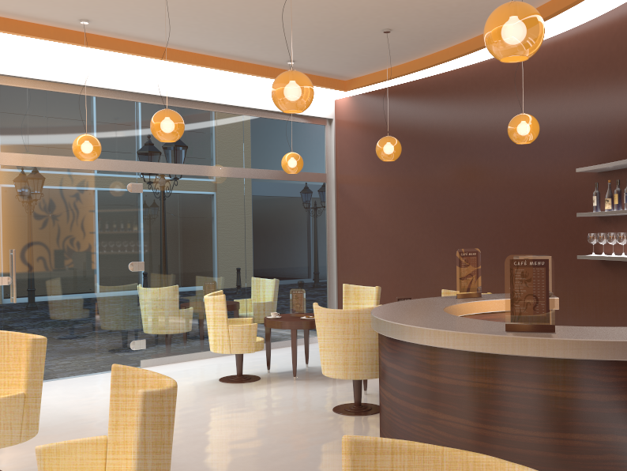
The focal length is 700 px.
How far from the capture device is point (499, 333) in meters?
3.69

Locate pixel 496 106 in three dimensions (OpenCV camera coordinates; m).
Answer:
(2.23, -1.58, 8.50)

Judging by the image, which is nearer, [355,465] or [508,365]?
[355,465]

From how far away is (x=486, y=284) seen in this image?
8.67 metres

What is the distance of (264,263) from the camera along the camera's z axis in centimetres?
1026

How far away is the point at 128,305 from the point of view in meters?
8.92

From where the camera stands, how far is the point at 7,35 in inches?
306

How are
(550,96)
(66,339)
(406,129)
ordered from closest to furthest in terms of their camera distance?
1. (550,96)
2. (66,339)
3. (406,129)

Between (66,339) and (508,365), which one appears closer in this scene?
(508,365)

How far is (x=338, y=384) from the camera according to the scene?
25.4 feet

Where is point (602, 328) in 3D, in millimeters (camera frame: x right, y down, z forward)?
(1593, 511, 3796)

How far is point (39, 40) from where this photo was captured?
7965 mm

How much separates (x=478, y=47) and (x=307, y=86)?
423 cm

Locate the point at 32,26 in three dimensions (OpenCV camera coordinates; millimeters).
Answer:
(-3032, -2257, 7718)

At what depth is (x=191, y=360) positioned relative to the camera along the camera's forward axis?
31.1 ft

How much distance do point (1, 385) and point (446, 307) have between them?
3.21 meters

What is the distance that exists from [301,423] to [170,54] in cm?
497

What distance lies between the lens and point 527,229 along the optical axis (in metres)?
8.06

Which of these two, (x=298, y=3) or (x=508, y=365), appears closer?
(x=508, y=365)

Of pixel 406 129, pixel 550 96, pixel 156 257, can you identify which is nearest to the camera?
pixel 550 96

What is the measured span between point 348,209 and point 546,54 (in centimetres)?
404

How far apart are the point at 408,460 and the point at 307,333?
6730 mm

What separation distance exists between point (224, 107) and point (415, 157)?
9.05 ft
